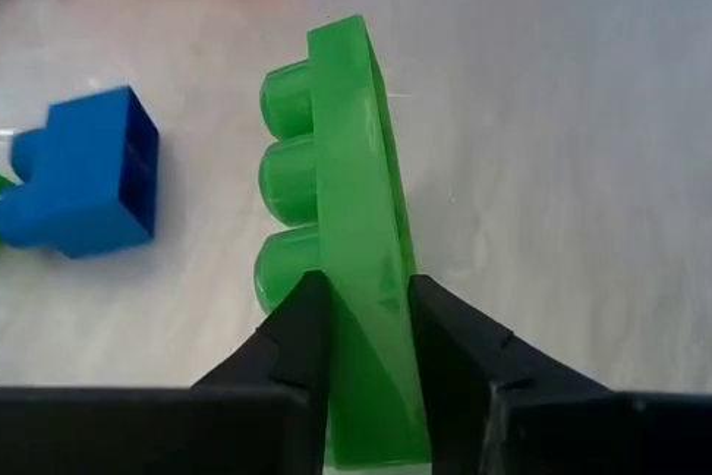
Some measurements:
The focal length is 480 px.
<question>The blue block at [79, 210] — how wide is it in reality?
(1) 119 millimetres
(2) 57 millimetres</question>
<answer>2</answer>
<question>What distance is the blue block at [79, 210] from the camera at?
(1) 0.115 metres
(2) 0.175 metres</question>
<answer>2</answer>
